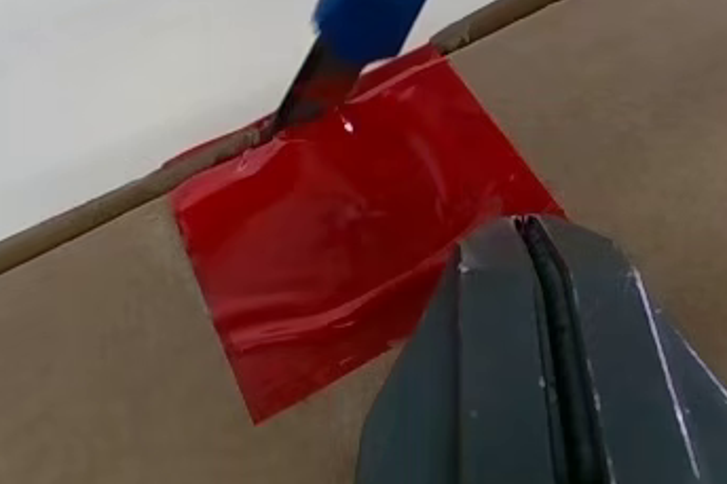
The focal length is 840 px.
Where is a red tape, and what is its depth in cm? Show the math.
Position in the image: (320, 237)
Edge pixels: (209, 311), (504, 137)
Apparent size = √((504 - 209)² + (311 - 137)²) = 342 px
Real size ≈ 4.7 cm
Depth = focal length × real size / apparent size = 840 × 4.7 / 342 = 11.5 cm
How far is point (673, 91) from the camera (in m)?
0.126
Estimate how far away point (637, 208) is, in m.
0.113
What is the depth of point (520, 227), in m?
0.092
